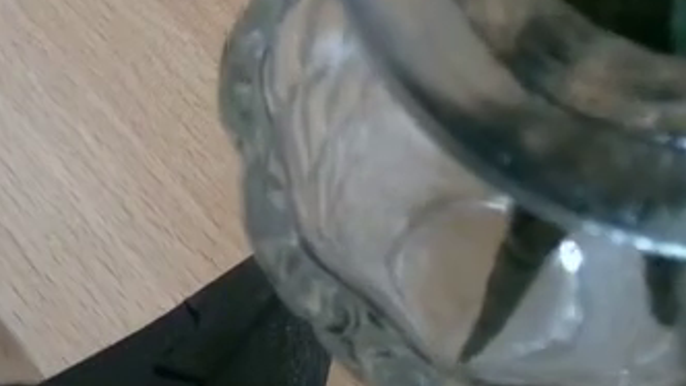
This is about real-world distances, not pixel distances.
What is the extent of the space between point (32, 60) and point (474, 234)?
1.006 ft

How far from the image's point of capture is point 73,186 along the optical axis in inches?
12.12

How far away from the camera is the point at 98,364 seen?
0.068 meters

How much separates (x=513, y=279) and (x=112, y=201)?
10.46 inches

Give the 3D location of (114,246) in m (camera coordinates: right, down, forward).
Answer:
(-0.093, 0.021, 0.300)

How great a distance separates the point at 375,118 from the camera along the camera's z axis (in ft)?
0.222

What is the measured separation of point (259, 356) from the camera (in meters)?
0.075

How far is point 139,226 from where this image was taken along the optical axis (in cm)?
30.1

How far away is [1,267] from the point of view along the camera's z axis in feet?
0.993

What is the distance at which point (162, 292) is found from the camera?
29.4cm

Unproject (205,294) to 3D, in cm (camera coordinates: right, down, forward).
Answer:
(-1.5, 1.1, 8.2)

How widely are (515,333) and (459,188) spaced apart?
0.050 ft

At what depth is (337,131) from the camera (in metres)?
0.070

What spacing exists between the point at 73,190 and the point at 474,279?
0.894ft
